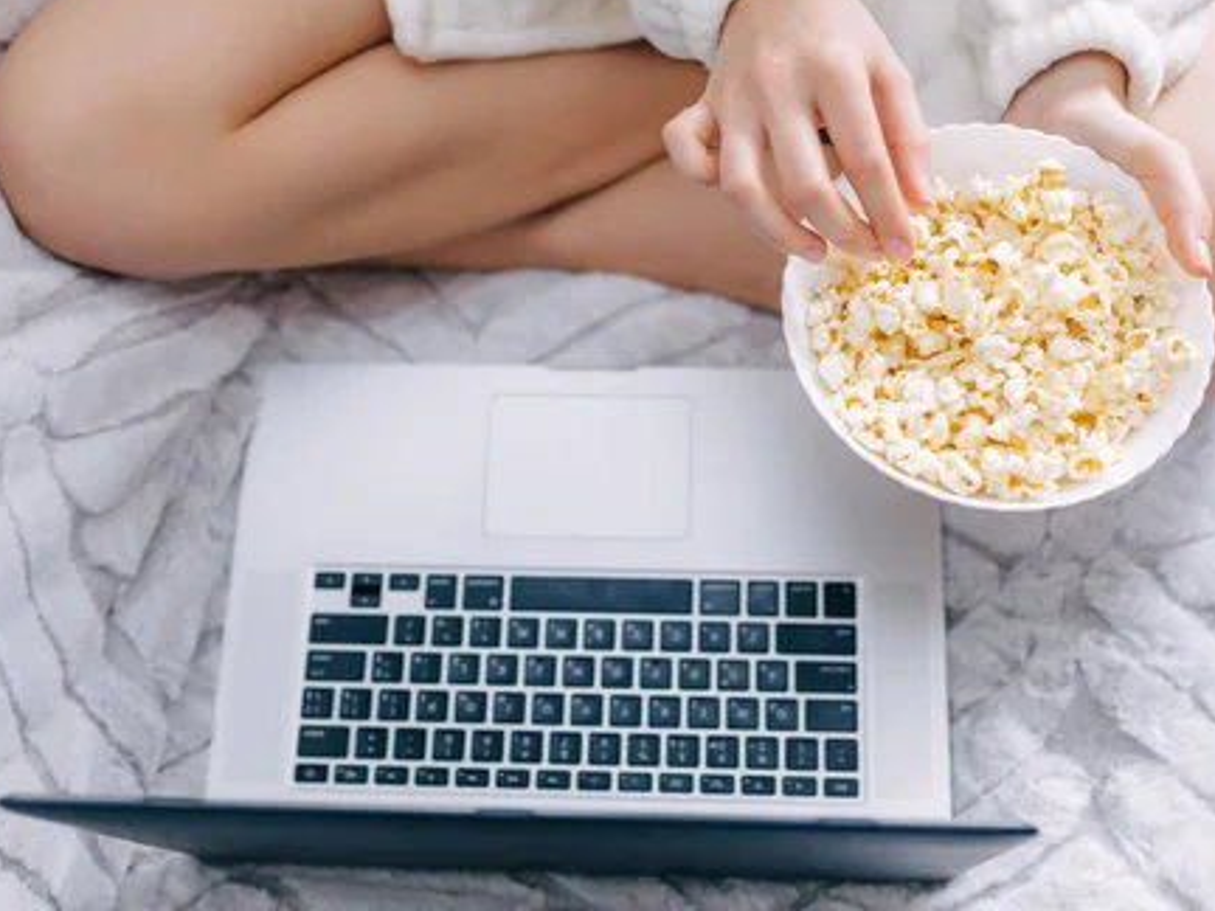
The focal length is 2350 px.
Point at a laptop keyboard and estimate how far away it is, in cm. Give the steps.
Pixel: (580, 684)
Endpoints: (305, 679), (856, 690)
Span in pixels = √((856 − 305)² + (690 − 679)²) = 551 px
Physical span ≈ 27.9 cm
Distance from the camera = focal length × physical span / span in pixels = 2350 × 27.9 / 551 = 119.0 cm
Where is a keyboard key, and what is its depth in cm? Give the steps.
Pixel: (600, 594)
Endpoints: (510, 594), (690, 597)
Span in pixels = √((690 − 510)² + (597 − 594)²) = 180 px
Physical span ≈ 9.2 cm
Distance from the camera = focal length × physical span / span in pixels = 2350 × 9.2 / 180 = 120.1 cm
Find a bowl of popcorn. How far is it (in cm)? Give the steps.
Pixel: (1008, 330)
Endpoints: (800, 369), (1210, 296)
Span in pixels = √((1210 − 800)² + (369 − 296)²) = 416 px
Physical span ≈ 18.1 cm
Distance from the camera = focal length × physical span / span in pixels = 2350 × 18.1 / 416 = 102.2 cm
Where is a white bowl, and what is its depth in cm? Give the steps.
Pixel: (1089, 178)
Endpoints: (847, 189), (1196, 403)
Span in pixels = √((1196 − 847)² + (403 − 189)²) = 409 px
Physical span ≈ 17.9 cm
Distance from the camera = focal length × physical span / span in pixels = 2350 × 17.9 / 409 = 102.8 cm
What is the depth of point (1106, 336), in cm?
101.8
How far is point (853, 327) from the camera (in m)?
1.025
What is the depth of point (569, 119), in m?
1.241
